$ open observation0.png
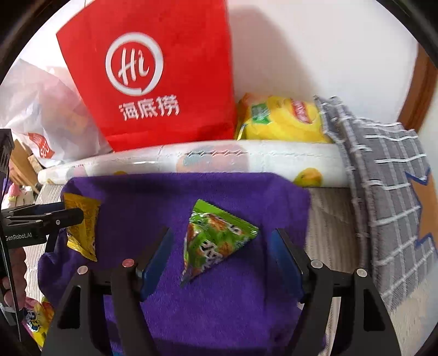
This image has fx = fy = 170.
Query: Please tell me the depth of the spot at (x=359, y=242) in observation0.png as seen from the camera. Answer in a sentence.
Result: The spot at (x=359, y=242) in observation0.png sits about 14.7cm away.
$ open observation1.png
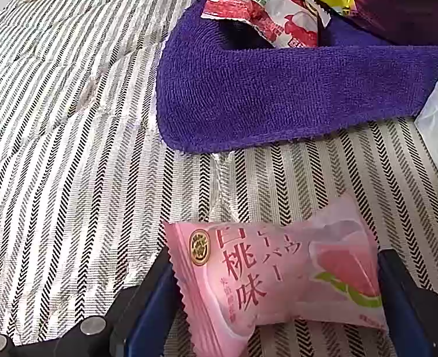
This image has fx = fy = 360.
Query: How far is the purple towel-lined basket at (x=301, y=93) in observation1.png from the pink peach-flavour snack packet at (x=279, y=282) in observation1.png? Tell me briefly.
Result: Somewhere around 7.8cm.
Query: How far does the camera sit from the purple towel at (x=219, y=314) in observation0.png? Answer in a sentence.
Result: The purple towel at (x=219, y=314) in observation0.png sits about 12.7cm away.
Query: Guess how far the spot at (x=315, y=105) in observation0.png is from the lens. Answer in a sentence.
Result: I'd estimate 24.7cm.
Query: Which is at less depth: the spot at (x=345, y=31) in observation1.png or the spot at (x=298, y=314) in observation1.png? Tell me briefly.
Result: Going with the spot at (x=298, y=314) in observation1.png.
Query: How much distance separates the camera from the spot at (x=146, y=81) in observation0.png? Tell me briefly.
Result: Roughly 15.6cm.
